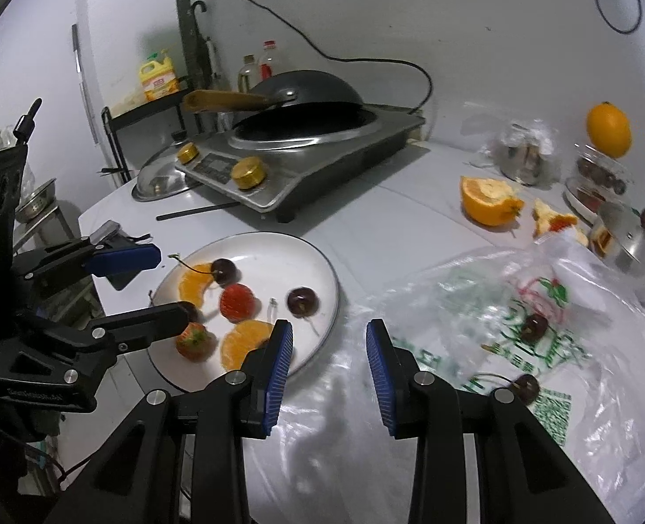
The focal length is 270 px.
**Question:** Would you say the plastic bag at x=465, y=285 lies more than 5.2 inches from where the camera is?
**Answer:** Yes.

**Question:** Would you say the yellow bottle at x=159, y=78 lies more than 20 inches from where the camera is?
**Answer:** Yes.

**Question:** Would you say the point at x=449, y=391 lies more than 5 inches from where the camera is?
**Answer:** No.

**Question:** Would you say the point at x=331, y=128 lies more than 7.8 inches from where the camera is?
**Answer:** Yes.

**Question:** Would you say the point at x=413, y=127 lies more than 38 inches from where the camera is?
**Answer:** No.

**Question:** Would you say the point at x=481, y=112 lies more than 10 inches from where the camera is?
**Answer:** Yes.

